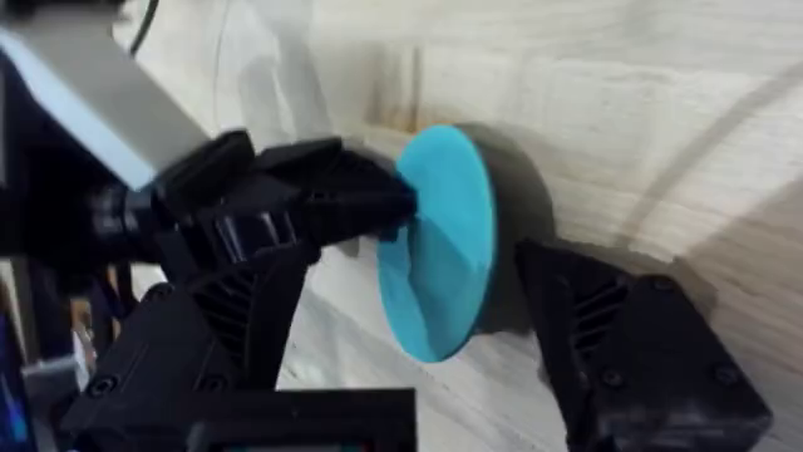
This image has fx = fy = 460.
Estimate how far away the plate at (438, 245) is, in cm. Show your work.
Real size ≈ 11.0 cm
Opposite edges: (430, 362), (443, 126)
Apparent size = √((443 - 430)² + (362 - 126)²) = 236 px
Depth = focal length · real size / apparent size = 460 · 11.0 / 236 = 21.4 cm
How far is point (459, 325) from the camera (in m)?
0.195
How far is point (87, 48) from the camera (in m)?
0.239
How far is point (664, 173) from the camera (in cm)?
17.1
